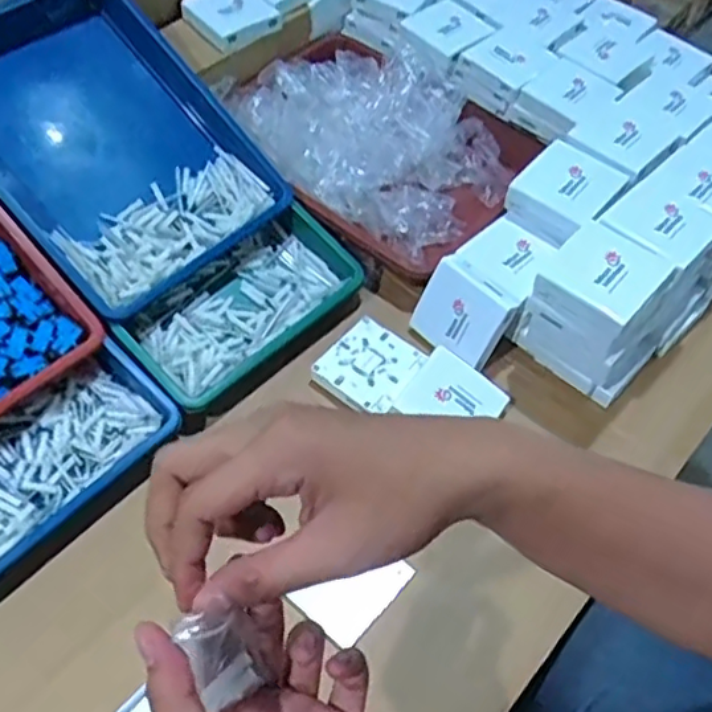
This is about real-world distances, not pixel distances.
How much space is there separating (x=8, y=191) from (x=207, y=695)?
536 millimetres

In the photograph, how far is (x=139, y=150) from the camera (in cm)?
75.6

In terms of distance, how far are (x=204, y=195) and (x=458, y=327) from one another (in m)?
0.29

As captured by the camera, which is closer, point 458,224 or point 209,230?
point 209,230

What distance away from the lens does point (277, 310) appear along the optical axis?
0.75 metres

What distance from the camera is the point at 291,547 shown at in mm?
305

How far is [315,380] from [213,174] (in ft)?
0.80

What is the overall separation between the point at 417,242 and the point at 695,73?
0.41 metres

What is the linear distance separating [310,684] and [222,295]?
1.468 feet

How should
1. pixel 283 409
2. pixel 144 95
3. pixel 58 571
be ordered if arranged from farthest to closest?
pixel 144 95, pixel 58 571, pixel 283 409

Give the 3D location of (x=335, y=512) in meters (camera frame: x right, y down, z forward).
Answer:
(-0.008, 0.064, 0.302)

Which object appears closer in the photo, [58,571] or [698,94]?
[58,571]

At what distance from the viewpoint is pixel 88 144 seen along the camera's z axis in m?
0.74

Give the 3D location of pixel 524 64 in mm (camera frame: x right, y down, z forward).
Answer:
(191, -330, 838)

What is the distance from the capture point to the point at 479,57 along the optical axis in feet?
2.76

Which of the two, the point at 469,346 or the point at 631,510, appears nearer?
the point at 631,510

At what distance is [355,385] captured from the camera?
0.70 metres

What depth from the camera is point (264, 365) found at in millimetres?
727

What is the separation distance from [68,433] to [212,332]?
16.0cm

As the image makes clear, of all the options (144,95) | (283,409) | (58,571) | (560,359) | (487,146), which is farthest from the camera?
(487,146)

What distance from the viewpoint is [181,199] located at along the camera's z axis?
74.8 centimetres

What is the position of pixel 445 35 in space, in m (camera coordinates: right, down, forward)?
(0.104, -0.373, 0.860)

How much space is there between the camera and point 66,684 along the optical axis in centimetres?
56.1
